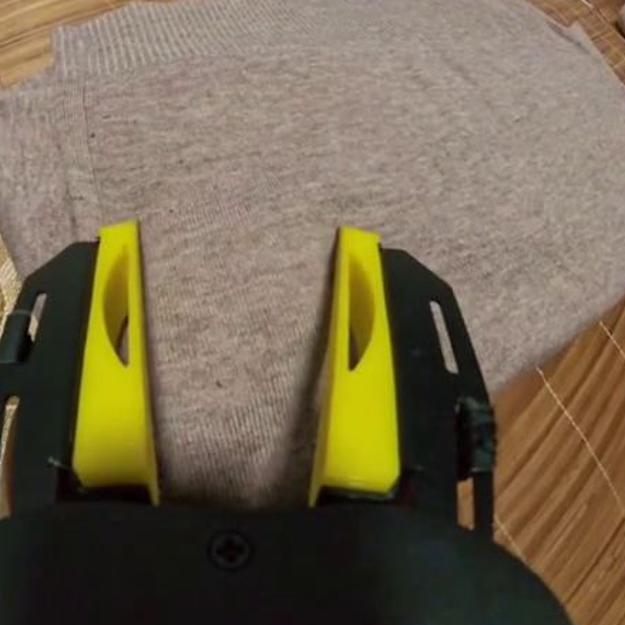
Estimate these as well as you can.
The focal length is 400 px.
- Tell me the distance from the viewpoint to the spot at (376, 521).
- 0.058 m
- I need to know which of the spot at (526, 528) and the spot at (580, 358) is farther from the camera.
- the spot at (580, 358)
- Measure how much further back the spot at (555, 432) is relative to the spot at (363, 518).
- 0.146 m
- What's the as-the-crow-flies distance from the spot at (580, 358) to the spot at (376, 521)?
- 0.227 m
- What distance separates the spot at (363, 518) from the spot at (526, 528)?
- 0.182 m
